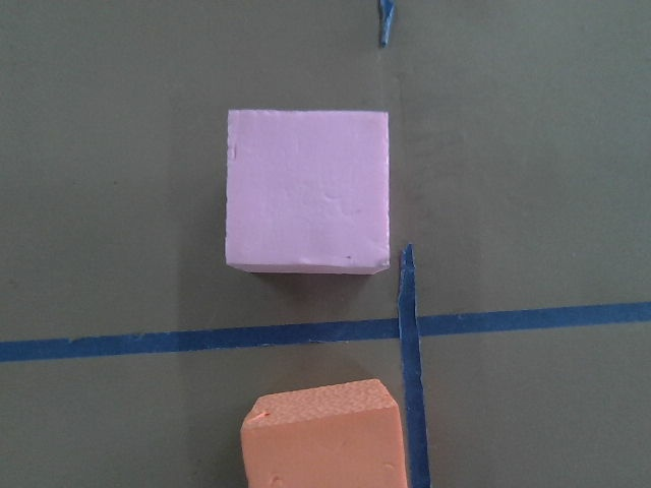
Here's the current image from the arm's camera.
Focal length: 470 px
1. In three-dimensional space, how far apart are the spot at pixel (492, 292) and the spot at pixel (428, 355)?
Just about 4.6 cm.
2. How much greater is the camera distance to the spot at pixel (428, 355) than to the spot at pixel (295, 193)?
Depth difference is 5.3 cm.
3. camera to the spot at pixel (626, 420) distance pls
Looks like 23.3 cm.
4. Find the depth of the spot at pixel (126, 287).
That's 23.5 cm.
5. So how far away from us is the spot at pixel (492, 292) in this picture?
I'd say 23.9 cm.
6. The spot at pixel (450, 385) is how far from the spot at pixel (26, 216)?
About 22.8 cm, straight-line.
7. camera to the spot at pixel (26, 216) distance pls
Roughly 23.8 cm from the viewpoint.
